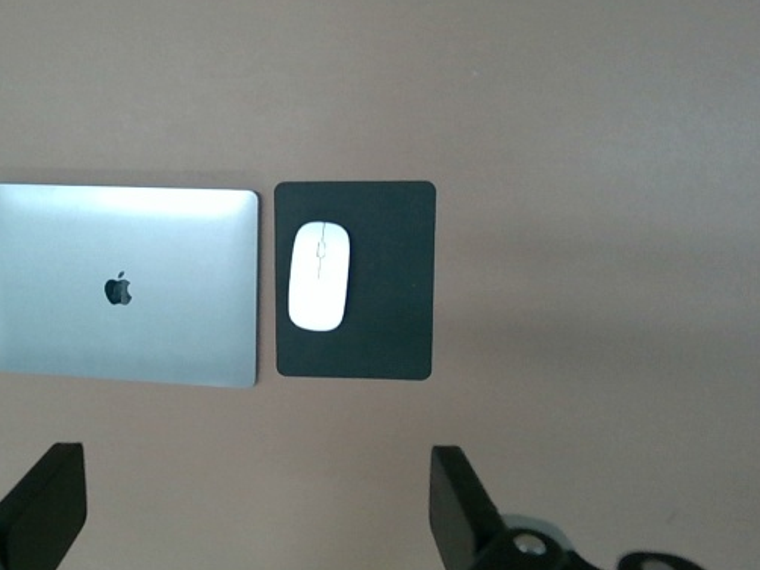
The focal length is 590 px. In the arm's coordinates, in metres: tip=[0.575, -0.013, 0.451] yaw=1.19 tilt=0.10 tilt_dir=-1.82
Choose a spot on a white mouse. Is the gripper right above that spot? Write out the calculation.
White mouse: pixel (321, 248)
Going straight down, the gripper lands at: (329, 270)
Gap right in the picture ≈ -0.008 m
Gap up in the picture ≈ 0.023 m
Picture right, in the arm's axes = (cos(yaw), sin(yaw)) = (cos(1.19), sin(1.19)) = (0.372, 0.928)
Picture up, in the arm's axes = (-sin(yaw), cos(yaw)) = (-0.928, 0.372)
Move = gap right × picture right + gap up × picture up = -0.008 × (0.372, 0.928) + 0.023 × (-0.928, 0.372) = (-0.024, 0.001) m
Target = tip + move = (0.575, -0.013) + (-0.024, 0.001) = (0.551, -0.012) m
Length of the move = √((-0.024)² + 0.001²) = 0.024 m
Lined up (within 0.02 m)? 0.024 ≥ 0.02, so no
